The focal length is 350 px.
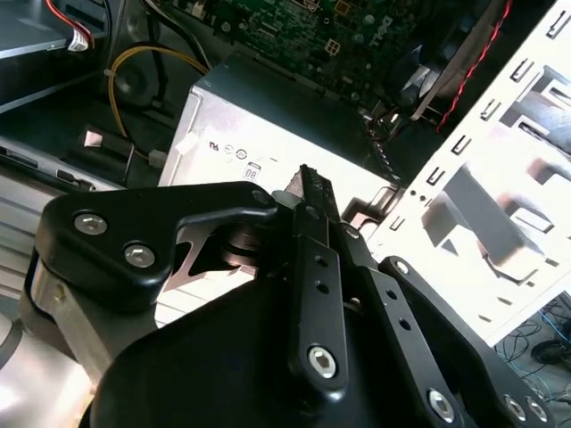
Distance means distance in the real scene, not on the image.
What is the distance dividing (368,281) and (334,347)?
3.3 centimetres

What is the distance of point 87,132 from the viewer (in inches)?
8.47

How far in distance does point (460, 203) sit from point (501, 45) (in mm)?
208

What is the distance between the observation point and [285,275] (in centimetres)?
9.7

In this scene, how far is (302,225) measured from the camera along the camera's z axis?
0.11m

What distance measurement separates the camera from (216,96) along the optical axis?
0.651 feet

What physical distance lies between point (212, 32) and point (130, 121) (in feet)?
0.39

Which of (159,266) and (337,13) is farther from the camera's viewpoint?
(337,13)

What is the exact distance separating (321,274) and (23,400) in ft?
1.46

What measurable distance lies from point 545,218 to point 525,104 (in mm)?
144

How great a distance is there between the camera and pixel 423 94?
0.21 meters

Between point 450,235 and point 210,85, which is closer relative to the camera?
point 210,85

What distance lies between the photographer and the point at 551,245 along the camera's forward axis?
17.05 inches

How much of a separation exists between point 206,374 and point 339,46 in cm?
30.7

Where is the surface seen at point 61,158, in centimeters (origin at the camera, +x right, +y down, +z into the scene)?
(-14.0, -3.3, 22.0)

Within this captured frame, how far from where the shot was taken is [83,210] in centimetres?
8.0

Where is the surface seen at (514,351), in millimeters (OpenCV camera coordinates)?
(1153, 706, 1753)

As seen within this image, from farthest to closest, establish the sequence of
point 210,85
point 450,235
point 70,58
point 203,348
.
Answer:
point 450,235, point 70,58, point 210,85, point 203,348

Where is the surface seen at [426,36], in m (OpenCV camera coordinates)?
(0.094, -0.117, 0.234)

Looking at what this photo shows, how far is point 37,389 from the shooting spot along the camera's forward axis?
38.5 centimetres

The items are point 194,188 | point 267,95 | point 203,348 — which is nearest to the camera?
point 203,348

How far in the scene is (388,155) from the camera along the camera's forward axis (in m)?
0.26

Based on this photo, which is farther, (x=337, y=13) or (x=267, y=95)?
(x=337, y=13)
